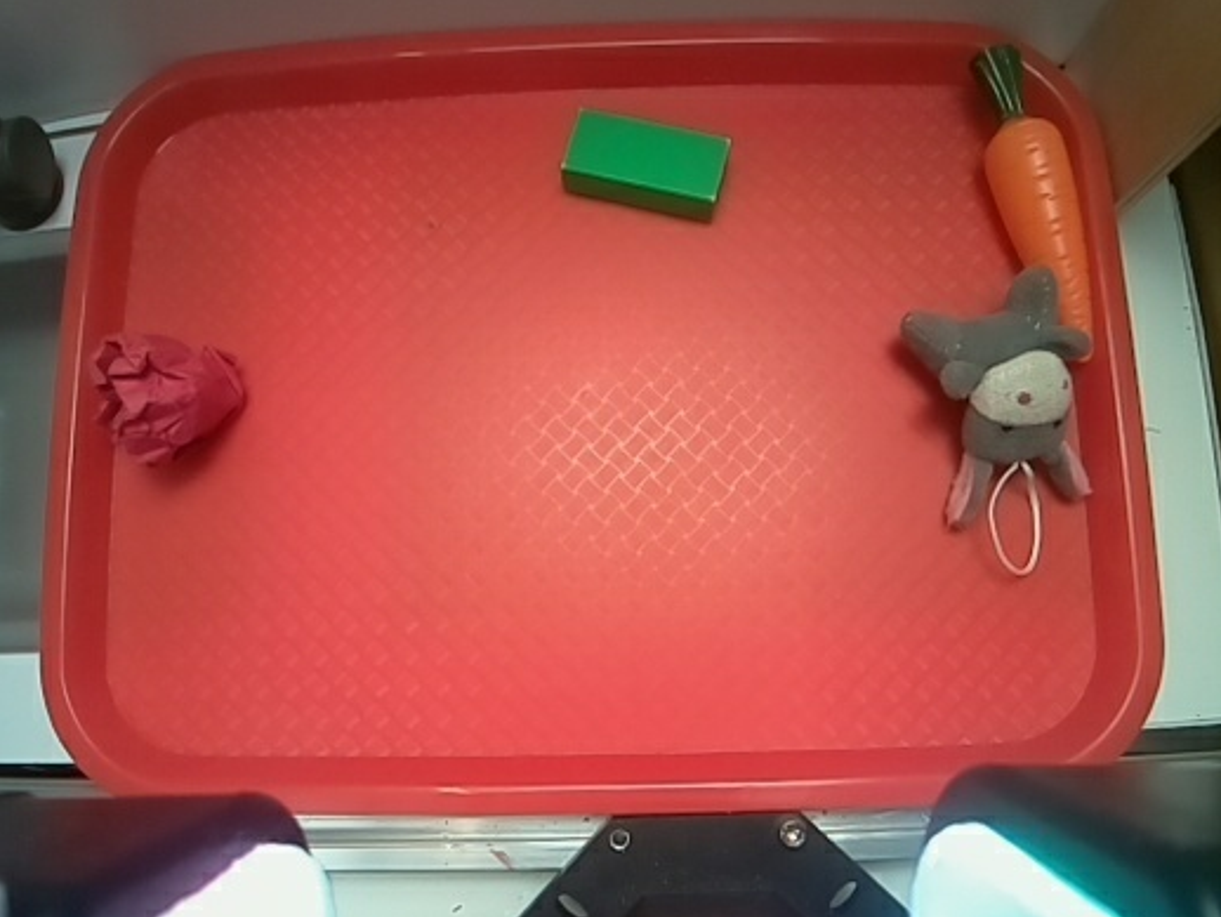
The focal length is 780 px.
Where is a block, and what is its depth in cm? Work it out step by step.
Position in the image: (649, 163)
Endpoints: (565, 147), (722, 181)
Apparent span = √((722 - 565)² + (181 - 147)²) = 161 px
True span ≈ 6.3 cm
Depth = focal length · true span / apparent span = 780 · 6.3 / 161 = 30.5 cm
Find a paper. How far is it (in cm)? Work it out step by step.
Position in the image: (168, 399)
Endpoints: (97, 399), (246, 399)
Apparent span = 246 - 97 = 149 px
True span ≈ 5.2 cm
Depth = focal length · true span / apparent span = 780 · 5.2 / 149 = 27.2 cm
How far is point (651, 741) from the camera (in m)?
0.288
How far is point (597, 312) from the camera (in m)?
0.305
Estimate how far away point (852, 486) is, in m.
0.295
